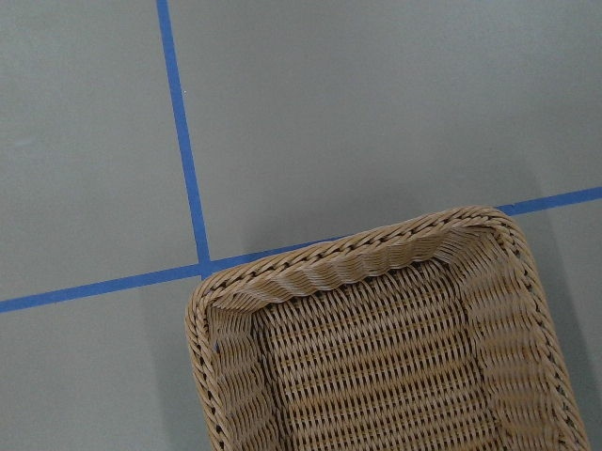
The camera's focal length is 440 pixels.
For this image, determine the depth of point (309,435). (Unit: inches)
13.8in
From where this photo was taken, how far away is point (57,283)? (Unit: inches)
15.1in
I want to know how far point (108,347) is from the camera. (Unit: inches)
14.8in
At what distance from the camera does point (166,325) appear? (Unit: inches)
14.8in
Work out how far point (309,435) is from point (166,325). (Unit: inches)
5.9in
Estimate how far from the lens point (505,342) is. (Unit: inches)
12.8in
